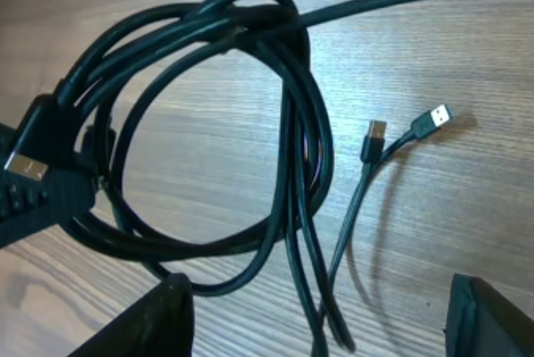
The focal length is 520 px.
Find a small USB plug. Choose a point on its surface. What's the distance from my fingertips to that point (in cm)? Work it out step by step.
Where the fingertips would meet: at (326, 300), depth ~ 9.5 cm
Small USB plug: at (436, 118), depth ~ 37.4 cm
Ahead = object depth - fingertip depth = 37.4 - 9.5 = 27.9 cm
Right of the fingertips ~ 7.9 cm
Down from the fingertips ~ -3.0 cm
Total distance = sqrt(ahead**2 + right**2 + down**2) = sqrt(27.9**2 + 7.9**2 + (-3.0)**2) = 29.2 cm
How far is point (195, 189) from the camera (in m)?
0.502
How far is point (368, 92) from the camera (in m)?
0.415
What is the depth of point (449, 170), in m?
0.366
